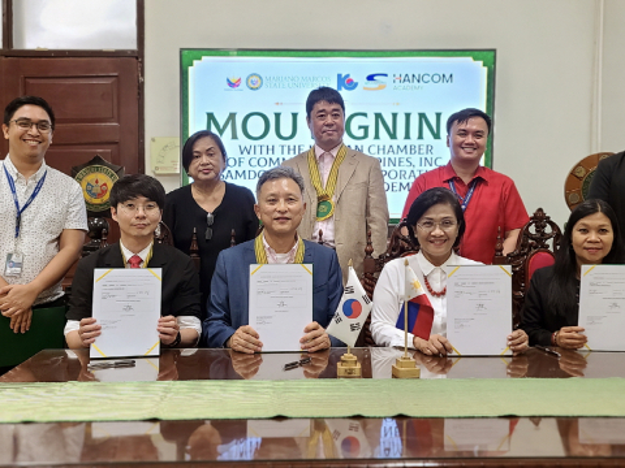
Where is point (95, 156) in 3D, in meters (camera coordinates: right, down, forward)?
(-1.42, -0.51, 4.20)

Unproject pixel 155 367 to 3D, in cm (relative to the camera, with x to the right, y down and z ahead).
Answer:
(-47, 40, 189)

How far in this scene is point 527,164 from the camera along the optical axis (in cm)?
446

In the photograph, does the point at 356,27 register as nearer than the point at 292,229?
No

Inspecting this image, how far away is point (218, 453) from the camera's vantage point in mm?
1218

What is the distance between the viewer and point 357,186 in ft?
10.8

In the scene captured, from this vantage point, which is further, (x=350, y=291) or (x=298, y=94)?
(x=298, y=94)

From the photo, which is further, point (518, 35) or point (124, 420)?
point (518, 35)

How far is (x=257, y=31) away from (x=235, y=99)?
508 millimetres

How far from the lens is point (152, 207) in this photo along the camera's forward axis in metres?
2.30

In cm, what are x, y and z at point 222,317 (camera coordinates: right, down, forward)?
(-33, 31, 232)

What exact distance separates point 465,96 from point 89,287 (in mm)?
3051

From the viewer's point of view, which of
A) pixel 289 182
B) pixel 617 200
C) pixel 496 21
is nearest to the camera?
pixel 289 182

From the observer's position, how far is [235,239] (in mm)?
2983

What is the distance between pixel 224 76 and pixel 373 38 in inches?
42.3

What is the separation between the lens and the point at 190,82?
4.41 metres

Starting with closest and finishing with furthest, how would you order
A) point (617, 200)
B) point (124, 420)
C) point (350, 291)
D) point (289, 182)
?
point (124, 420) < point (350, 291) < point (289, 182) < point (617, 200)

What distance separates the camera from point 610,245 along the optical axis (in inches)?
90.5

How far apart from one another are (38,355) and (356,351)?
1036 millimetres

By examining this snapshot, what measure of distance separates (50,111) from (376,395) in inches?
79.6

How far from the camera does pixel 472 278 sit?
6.62ft

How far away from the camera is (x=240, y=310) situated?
232cm

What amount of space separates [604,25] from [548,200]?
50.6 inches
